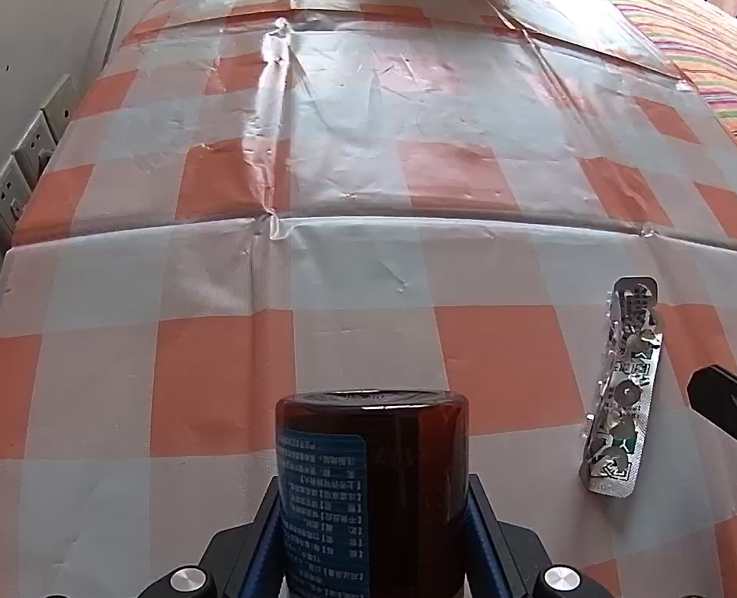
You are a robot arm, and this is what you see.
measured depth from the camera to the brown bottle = 7.9 cm
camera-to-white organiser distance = not in frame
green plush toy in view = no
